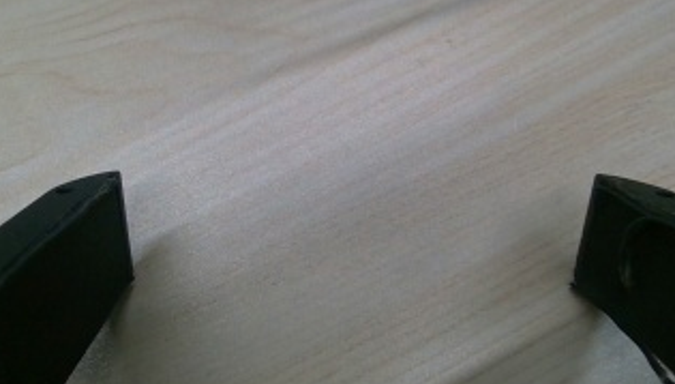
<question>Tell me how far into the scene point (x=243, y=245) sits, measured from the camera. In metres, please. No need to be exact.</question>
<answer>0.10m.</answer>
<question>Point (x=84, y=89) and point (x=281, y=352): which one is nearer to the camera?</question>
<answer>Point (x=281, y=352).</answer>
<question>Calculate the distance from point (x=551, y=95) to point (x=290, y=174). In metres, please. No need to be exact.</question>
<answer>0.07m.</answer>
<question>Is point (x=551, y=95) at less than 0.054m from the camera?</question>
<answer>No.</answer>
<question>Can you tell how far point (x=290, y=174) is from the camera? In metres, please. No need to be exact.</question>
<answer>0.11m.</answer>
<question>What's the z-distance of point (x=31, y=18) from the camera? In metres, please. No need to be exact.</question>
<answer>0.12m.</answer>
